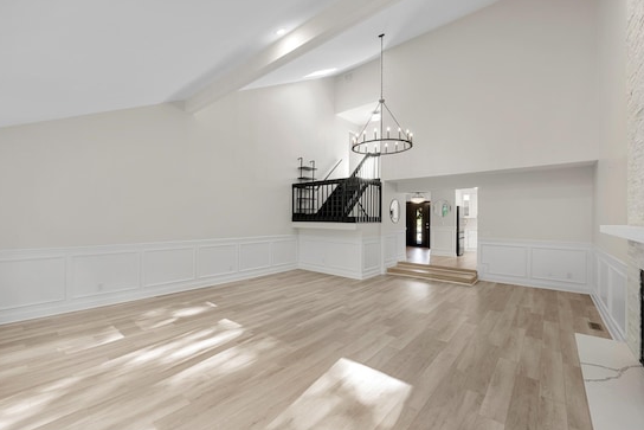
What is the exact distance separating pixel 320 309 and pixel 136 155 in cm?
405

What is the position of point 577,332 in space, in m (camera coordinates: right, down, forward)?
(3.22, 1.50, 3.90)

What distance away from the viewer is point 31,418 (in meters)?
1.95

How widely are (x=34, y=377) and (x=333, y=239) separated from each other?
5779 mm

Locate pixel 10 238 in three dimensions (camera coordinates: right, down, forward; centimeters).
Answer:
(-424, 32, 372)

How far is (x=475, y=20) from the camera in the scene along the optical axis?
639 cm

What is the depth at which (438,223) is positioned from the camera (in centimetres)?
1038

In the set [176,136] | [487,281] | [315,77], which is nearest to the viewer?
[176,136]

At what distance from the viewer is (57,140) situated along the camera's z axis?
4.10 m

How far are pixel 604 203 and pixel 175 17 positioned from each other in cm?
601

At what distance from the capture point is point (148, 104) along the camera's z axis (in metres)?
4.91

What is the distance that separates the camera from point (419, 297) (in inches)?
212

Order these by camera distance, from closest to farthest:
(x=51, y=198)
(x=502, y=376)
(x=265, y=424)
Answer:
(x=265, y=424) < (x=502, y=376) < (x=51, y=198)

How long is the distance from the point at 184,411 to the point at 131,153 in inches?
171

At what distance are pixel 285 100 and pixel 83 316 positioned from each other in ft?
21.1

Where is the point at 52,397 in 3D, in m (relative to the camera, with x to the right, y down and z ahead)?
(-2.18, 1.47, 2.20)

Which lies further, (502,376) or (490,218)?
(490,218)

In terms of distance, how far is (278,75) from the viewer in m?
5.96

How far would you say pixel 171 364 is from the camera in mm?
2789

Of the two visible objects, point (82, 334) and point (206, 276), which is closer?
point (82, 334)

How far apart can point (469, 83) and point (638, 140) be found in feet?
14.3

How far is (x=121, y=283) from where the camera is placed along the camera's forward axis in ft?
15.5

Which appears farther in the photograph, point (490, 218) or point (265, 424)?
point (490, 218)
